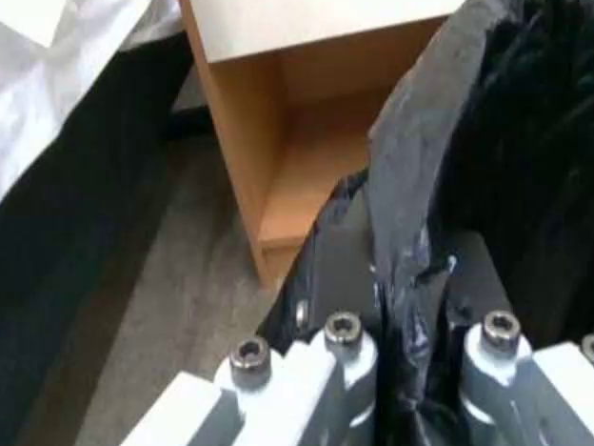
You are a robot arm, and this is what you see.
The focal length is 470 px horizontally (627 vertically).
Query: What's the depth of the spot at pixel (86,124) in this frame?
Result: 50.0 centimetres.
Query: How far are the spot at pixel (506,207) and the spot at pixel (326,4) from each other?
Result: 36.3 centimetres.
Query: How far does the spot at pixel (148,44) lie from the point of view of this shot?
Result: 63.7 centimetres.
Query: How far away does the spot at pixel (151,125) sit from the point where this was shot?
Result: 64.1 centimetres.
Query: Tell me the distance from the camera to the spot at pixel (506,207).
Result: 17.8 centimetres.
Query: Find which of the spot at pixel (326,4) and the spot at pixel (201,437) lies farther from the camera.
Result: The spot at pixel (326,4).
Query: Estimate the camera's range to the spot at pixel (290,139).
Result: 82.6 centimetres.
